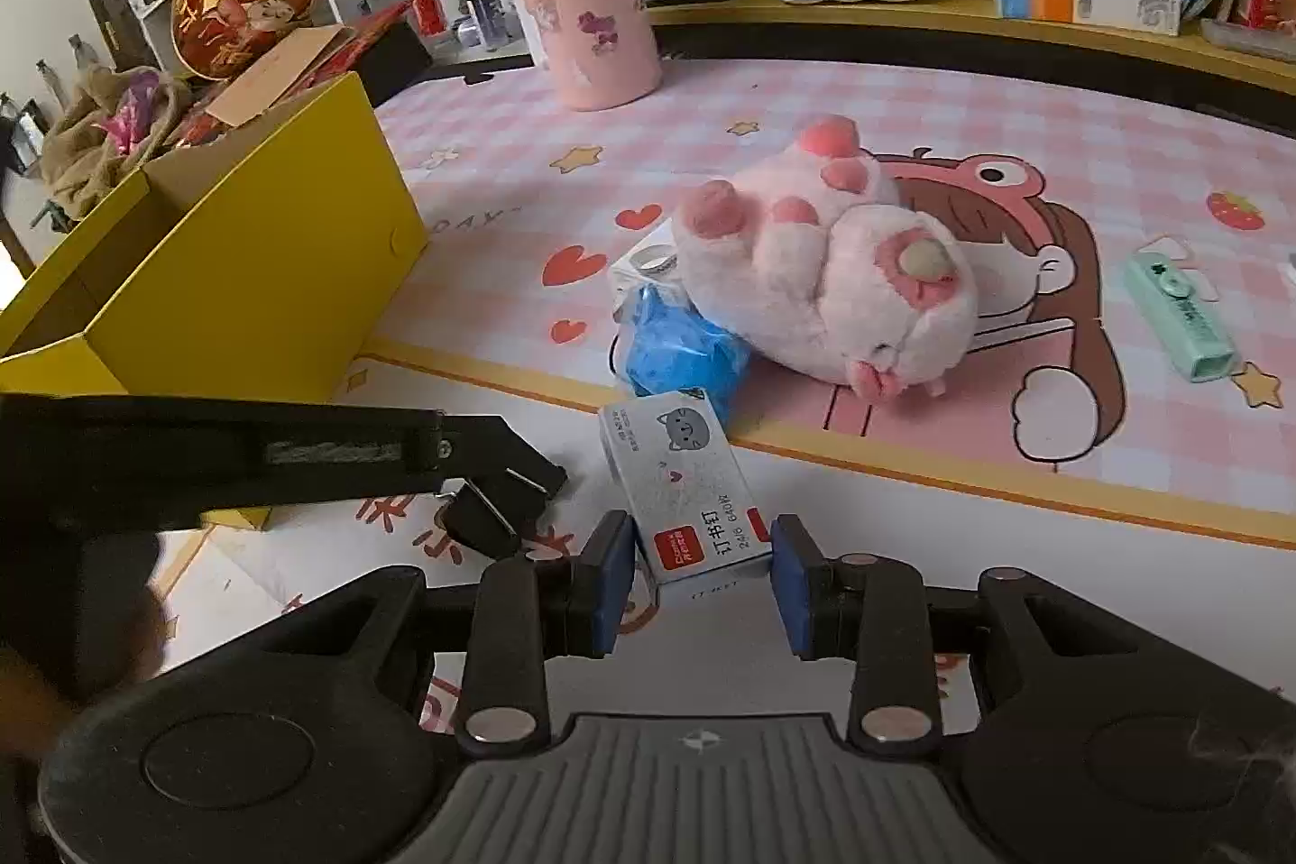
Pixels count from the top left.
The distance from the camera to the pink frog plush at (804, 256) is 0.211m.
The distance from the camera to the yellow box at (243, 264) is 0.245m.
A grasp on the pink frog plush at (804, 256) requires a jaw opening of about 0.095m.
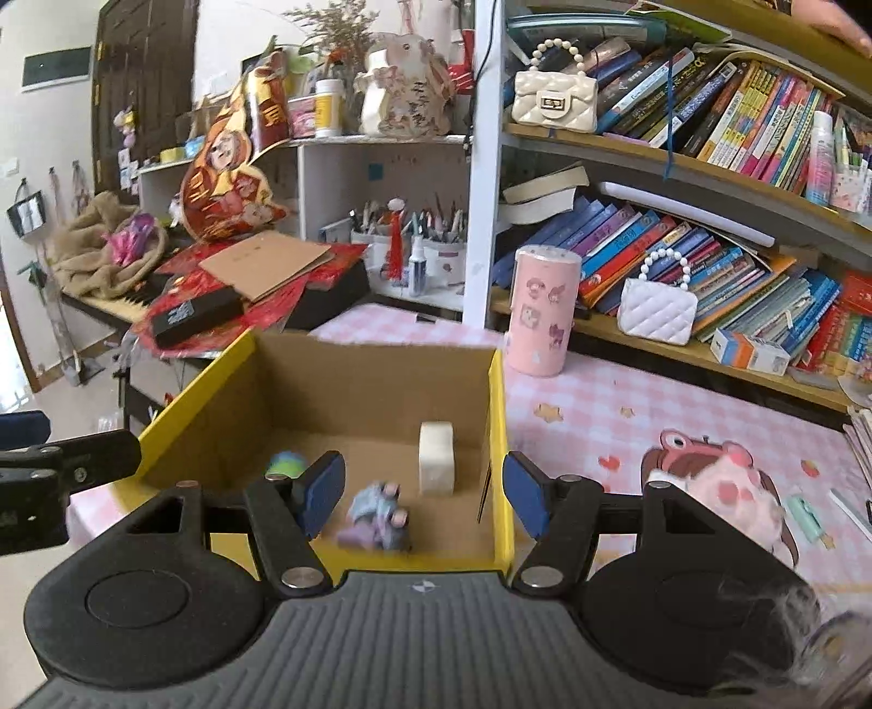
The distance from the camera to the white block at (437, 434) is 0.371m.
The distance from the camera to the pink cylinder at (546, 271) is 0.481m.
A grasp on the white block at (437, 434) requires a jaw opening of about 0.029m.
